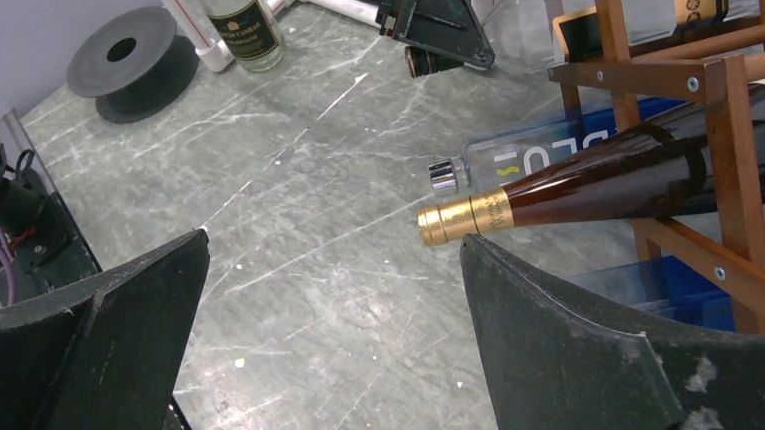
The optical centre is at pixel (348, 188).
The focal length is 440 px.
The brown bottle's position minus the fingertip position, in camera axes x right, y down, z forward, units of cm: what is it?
(18.5, -2.5, 11.9)

